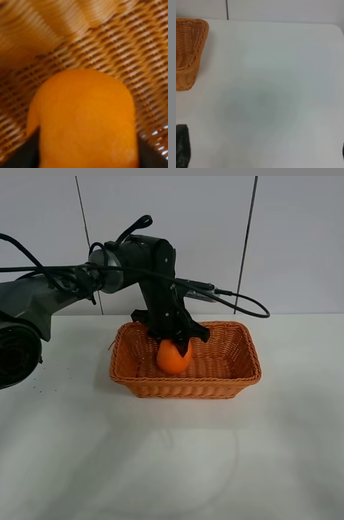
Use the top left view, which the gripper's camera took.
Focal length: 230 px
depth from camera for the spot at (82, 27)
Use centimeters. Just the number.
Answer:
16.4
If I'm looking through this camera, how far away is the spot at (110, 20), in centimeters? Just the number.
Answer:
17.4
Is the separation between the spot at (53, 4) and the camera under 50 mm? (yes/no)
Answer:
No.
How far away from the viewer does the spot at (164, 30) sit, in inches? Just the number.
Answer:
7.1
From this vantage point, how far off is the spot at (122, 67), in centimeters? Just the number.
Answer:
18.3
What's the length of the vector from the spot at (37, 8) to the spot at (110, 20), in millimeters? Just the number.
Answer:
73
